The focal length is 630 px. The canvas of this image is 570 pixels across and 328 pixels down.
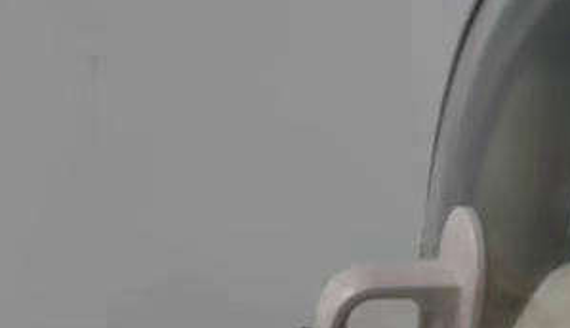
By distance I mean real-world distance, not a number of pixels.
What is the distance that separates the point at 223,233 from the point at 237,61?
5.58 inches

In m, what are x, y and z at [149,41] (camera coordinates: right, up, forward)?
(-0.110, 0.099, 0.515)

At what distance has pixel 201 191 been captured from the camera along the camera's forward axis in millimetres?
523

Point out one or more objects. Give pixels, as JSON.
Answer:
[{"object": "round glass lid", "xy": [519, 90]}]

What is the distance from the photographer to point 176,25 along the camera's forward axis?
0.515 m

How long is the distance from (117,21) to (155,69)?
4.8 centimetres

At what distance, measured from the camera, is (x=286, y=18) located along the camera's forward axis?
0.516m

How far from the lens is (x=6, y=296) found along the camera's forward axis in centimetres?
52.7

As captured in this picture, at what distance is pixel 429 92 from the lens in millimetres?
520

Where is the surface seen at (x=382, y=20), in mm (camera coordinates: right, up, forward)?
(80, 117, 518)

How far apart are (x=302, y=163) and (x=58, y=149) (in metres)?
0.202

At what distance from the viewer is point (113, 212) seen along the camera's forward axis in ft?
1.717

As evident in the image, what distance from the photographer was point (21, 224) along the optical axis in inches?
20.62

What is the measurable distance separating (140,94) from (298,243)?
179 millimetres

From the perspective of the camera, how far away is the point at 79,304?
527 mm
